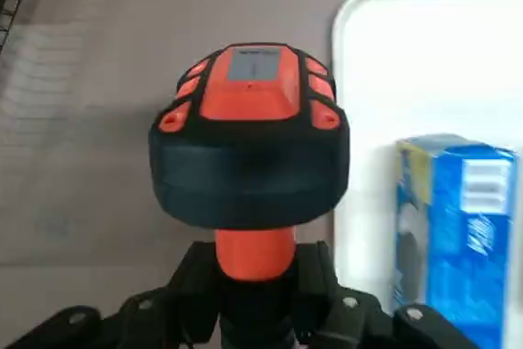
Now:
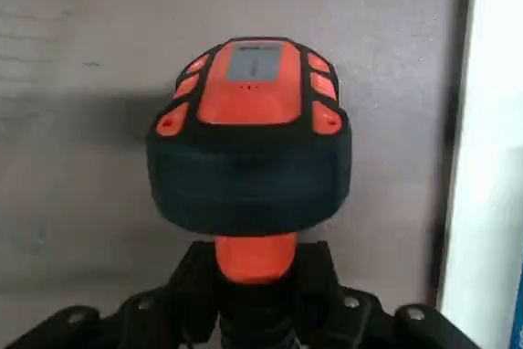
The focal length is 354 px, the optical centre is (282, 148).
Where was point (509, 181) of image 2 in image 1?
[378, 174]
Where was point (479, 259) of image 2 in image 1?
[363, 231]
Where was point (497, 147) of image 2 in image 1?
[366, 150]
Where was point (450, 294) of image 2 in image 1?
[344, 257]
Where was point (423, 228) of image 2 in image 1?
hidden
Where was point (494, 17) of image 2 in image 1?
[354, 61]
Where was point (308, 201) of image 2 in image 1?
on the gripper
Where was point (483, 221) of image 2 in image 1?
[362, 204]
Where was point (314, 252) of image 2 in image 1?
on the gripper
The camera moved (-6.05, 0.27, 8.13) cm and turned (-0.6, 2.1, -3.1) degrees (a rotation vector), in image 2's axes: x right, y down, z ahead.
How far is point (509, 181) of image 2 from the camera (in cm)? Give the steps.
In image 1: (378, 174)
Lens distortion: small
With the camera's turn undone = (378, 174) rotated by (0.6, -2.1, 3.1) degrees = (363, 175)
Parallax in x = 363 - 509 = -146 px
Pixels from centre = 363 - 282 = 81 px
Depth = (focal length · move right - pixels from centre · move ahead) / parallax = (354 · (-6.05) - 81 · 8.13) / (-146) = (-2141.7 - 658.53) / (-146) = -2800.23 / (-146) = 19.2 cm
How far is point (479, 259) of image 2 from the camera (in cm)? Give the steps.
In image 1: (363, 231)
Lens distortion: small
With the camera's turn undone = (363, 231) rotated by (0.6, -2.1, 3.1) degrees = (345, 230)
Parallax in x = 345 - 479 = -134 px
Pixels from centre = 345 - 282 = 63 px
Depth = (focal length · move right - pixels from centre · move ahead) / parallax = (354 · (-6.05) - 63 · 8.13) / (-134) = (-2141.7 - 512.19) / (-134) = -2653.89 / (-134) = 19.8 cm
